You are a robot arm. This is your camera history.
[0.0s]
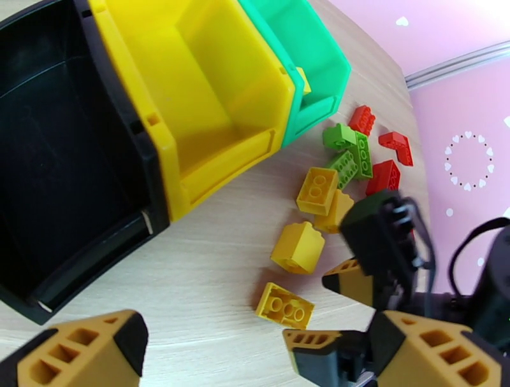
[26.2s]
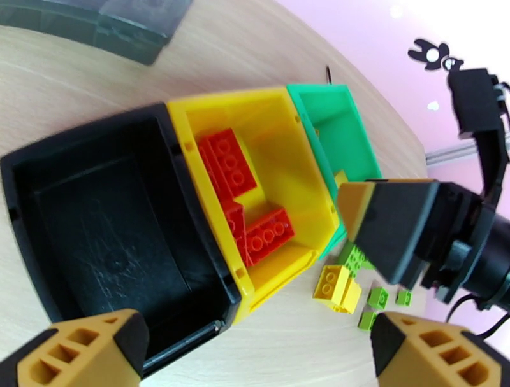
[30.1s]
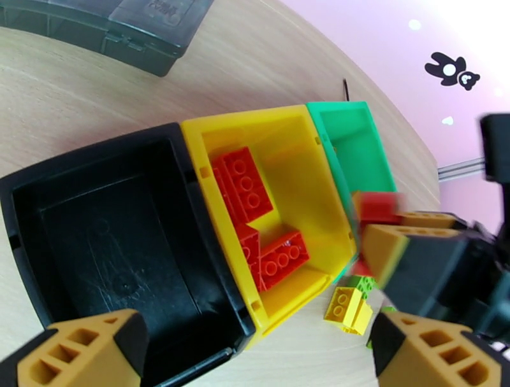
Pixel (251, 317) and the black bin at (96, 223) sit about 5.4 inches from each other.
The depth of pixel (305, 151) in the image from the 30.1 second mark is 9.1 inches.
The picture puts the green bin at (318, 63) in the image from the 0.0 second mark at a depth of 11.0 inches.
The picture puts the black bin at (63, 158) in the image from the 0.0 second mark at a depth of 6.1 inches.
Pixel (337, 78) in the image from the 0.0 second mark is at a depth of 10.9 inches.
